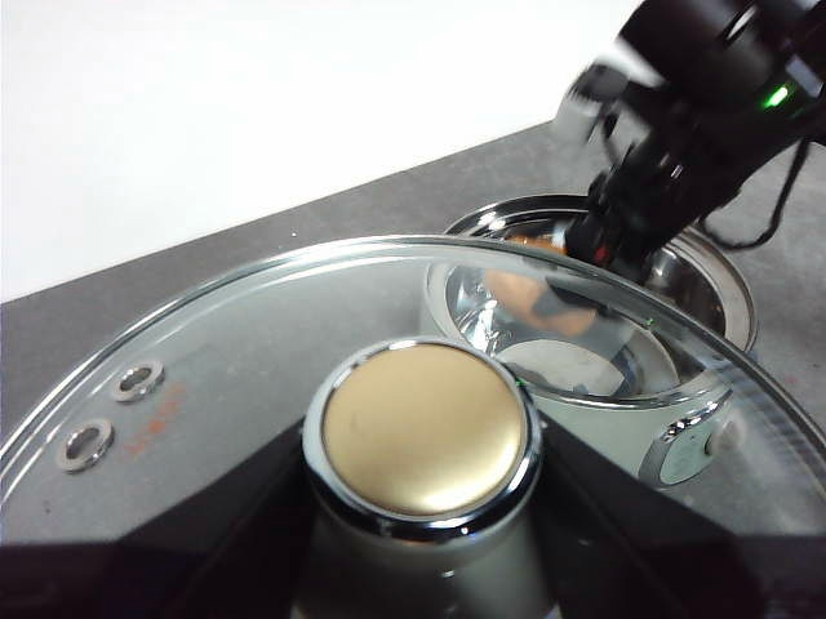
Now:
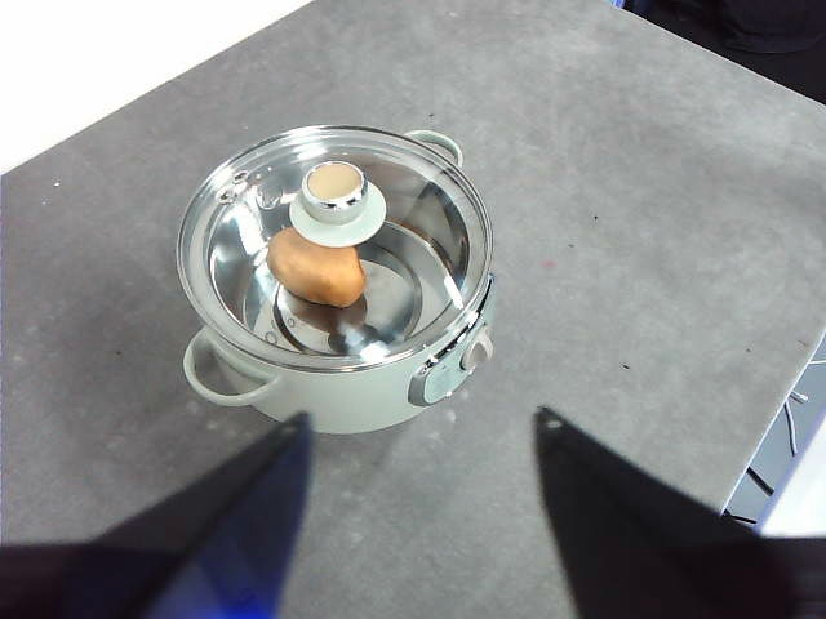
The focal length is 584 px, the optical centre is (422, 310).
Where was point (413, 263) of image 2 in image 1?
[638, 342]
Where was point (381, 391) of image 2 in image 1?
[613, 445]
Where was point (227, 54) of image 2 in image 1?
[455, 157]
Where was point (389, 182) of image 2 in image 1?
hidden
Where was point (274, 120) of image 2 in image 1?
hidden
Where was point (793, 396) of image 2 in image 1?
out of view
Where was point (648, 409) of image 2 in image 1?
out of view
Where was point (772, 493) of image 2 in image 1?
out of view
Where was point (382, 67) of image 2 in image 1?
hidden
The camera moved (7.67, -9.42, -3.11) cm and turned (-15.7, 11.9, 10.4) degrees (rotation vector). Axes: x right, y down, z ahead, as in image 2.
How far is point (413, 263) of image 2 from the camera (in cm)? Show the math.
In image 1: (638, 342)
Lens distortion: small
Without the rotation = (638, 342) rotated by (15.7, -11.9, -10.4) degrees = (500, 154)
Parallax in y = 154 − 263 = -109 px
Pixels from centre = 154 − 310 = -156 px
Depth = (focal length × move down − pixels from centre × move ahead) ÷ parallax = (584 × (-9.42) − (-156) × (-3.11)) ÷ (-109) = (-5501.28 − 485.16) ÷ (-109) = -5986.44 ÷ (-109) = 54.9 cm
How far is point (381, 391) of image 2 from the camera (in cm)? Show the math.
In image 1: (613, 445)
Lens distortion: small
Without the rotation = (613, 445) rotated by (15.7, -11.9, -10.4) degrees = (489, 257)
Parallax in y = 257 − 391 = -134 px
Pixels from centre = 257 − 310 = -53 px
Depth = (focal length × move down − pixels from centre × move ahead) ÷ parallax = (584 × (-9.42) − (-53) × (-3.11)) ÷ (-134) = (-5501.28 − 164.83) ÷ (-134) = -5666.11 ÷ (-134) = 42.3 cm
